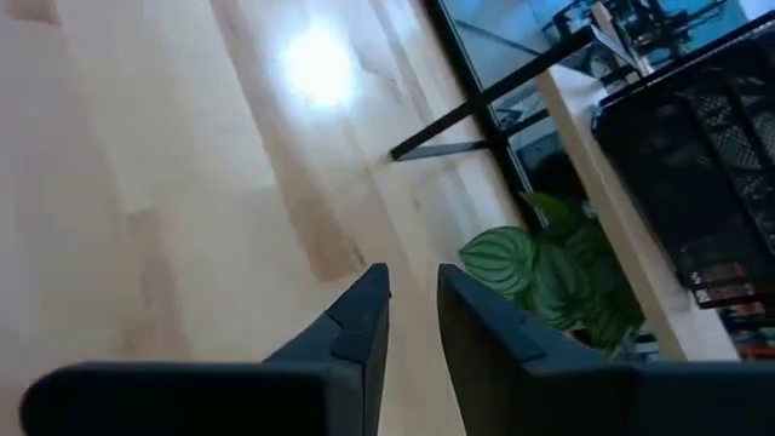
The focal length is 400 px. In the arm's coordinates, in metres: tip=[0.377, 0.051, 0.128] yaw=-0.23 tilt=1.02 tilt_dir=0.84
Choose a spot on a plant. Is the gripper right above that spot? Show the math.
Plant: pixel (552, 270)
Where the gripper would land: (240, 348)
Gap right in the image: about 0.214 m
Gap up in the image: about 0.075 m
Image right, in the arm's axes = (cos(yaw), sin(yaw)) = (cos(-0.23), sin(-0.23)) = (0.974, -0.228)
Image up, in the arm's axes = (-sin(yaw), cos(yaw)) = (0.228, 0.974)
Move = gap right * image right + gap up * image up = 0.214 * (0.974, -0.228) + 0.075 * (0.228, 0.974) = (0.226, 0.024) m
Goal = tip + move = (0.377, 0.051) + (0.226, 0.024) = (0.603, 0.075) m
Length of the move = sqrt(0.226^2 + 0.024^2) = 0.227 m
Lined up (within 0.02 m)? 0.227 >= 0.02, so no
